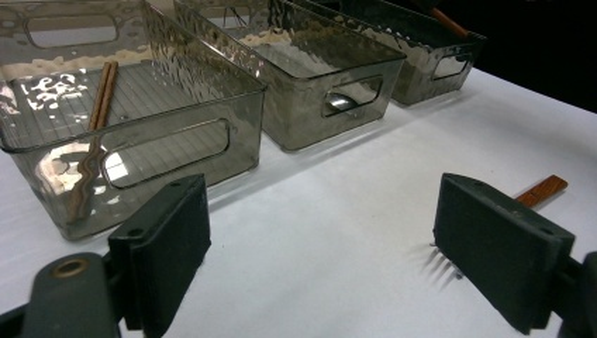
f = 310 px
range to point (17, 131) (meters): 0.265
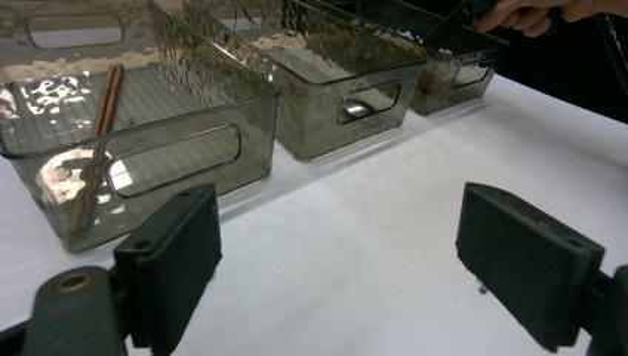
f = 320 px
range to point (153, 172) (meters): 0.254
